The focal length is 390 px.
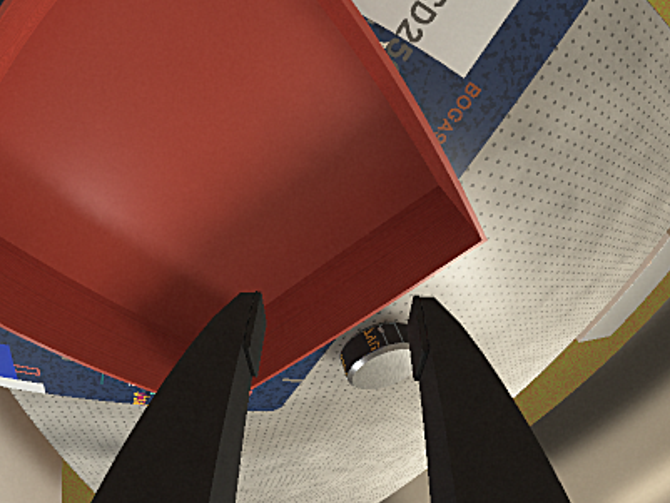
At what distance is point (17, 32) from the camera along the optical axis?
0.113m

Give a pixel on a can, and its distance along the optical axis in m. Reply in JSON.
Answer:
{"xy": [378, 356], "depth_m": 0.361}

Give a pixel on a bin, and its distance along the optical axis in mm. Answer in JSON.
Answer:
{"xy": [181, 144], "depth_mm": 207}

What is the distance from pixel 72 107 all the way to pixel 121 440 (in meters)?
0.439

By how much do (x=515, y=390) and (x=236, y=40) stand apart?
0.764 m

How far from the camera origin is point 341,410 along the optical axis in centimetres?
51.0

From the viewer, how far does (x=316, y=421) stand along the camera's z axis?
0.517 m

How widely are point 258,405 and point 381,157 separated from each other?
1.091 feet

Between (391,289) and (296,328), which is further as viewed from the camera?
(296,328)

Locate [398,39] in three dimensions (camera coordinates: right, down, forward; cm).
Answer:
(3.5, -12.2, 20.0)

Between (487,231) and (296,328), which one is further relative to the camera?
(487,231)

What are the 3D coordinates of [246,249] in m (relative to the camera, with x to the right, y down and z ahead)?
(-0.063, -0.002, 0.273)

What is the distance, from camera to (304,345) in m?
0.271

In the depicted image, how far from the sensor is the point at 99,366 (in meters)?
0.221

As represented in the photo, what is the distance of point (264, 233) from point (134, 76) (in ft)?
0.447

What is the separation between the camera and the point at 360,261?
0.283 meters

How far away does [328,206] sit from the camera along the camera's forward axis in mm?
267

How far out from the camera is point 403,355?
1.224 feet
